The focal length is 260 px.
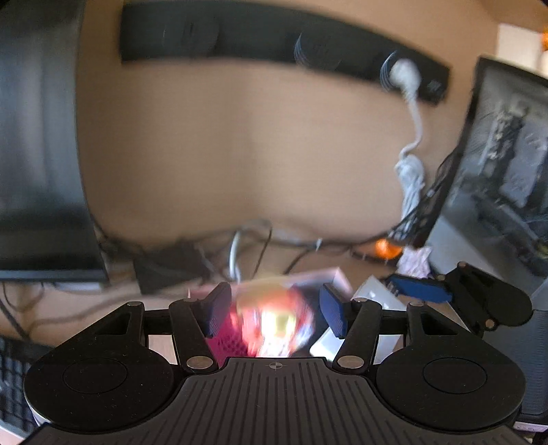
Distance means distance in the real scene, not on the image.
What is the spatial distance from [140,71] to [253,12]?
0.150 metres

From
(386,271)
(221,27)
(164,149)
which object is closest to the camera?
(221,27)

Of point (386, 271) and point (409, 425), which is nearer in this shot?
point (409, 425)

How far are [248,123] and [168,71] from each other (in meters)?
0.127

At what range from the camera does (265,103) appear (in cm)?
30.6

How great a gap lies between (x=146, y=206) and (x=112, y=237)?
0.083m

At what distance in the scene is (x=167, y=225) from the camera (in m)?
0.368

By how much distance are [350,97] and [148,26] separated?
11.16 inches

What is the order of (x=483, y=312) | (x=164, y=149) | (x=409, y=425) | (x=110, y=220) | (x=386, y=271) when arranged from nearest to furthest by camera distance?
(x=409, y=425)
(x=483, y=312)
(x=164, y=149)
(x=110, y=220)
(x=386, y=271)

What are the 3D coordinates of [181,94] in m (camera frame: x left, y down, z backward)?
(0.114, -0.162, -0.271)

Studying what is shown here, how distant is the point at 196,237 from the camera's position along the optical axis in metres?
0.388

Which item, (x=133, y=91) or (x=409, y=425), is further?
(x=133, y=91)

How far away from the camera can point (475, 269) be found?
0.161 metres

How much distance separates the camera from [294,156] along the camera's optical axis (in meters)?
0.361

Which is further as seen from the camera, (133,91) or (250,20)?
(133,91)

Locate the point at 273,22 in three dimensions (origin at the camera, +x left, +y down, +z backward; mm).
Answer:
(1, -237, -229)

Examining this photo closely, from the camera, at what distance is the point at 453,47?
0.287 metres

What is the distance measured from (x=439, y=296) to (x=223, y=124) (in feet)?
1.002

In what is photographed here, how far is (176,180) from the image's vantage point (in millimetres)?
336

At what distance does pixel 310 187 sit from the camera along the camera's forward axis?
15.68 inches

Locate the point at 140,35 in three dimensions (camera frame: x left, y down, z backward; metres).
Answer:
(0.150, -0.214, -0.198)

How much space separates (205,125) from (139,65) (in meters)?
0.121

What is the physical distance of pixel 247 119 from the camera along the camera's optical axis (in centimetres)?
31.4
